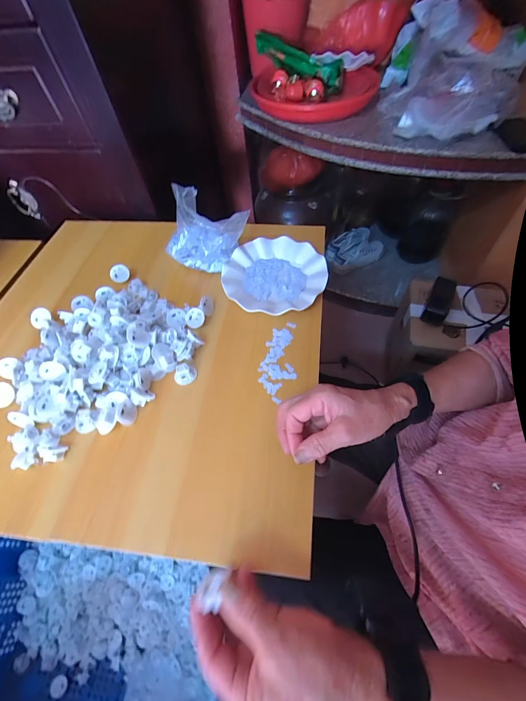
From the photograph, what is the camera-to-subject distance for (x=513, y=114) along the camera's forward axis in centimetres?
66.7

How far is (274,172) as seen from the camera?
1026mm

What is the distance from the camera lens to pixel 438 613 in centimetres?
37.2

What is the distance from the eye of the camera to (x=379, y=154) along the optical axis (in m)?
0.723

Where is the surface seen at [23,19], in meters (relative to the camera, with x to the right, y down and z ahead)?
(-0.365, -0.505, 0.470)

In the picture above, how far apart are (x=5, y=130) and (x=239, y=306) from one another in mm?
593

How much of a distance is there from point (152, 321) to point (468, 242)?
1.019 metres

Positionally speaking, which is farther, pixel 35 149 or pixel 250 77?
pixel 250 77

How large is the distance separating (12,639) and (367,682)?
2.897ft

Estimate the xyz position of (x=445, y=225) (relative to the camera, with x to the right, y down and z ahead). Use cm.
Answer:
(64.9, -44.7, 104.7)

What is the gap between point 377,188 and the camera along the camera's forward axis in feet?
3.553

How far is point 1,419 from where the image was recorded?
468mm

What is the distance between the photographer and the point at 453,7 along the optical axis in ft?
1.999

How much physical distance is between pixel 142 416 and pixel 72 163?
58.0cm

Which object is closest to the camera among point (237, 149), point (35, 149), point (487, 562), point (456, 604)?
point (487, 562)

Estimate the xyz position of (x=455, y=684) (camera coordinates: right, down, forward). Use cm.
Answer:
(16.0, 27.6, 25.2)

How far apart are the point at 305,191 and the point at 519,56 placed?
611mm

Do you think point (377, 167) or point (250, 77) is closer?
point (377, 167)

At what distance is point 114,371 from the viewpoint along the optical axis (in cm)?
46.5

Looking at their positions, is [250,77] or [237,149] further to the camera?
[237,149]

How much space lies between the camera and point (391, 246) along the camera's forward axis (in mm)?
1239

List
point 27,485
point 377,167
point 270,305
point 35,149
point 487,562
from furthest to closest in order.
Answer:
1. point 377,167
2. point 35,149
3. point 270,305
4. point 27,485
5. point 487,562

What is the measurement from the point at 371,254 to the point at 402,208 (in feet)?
0.641
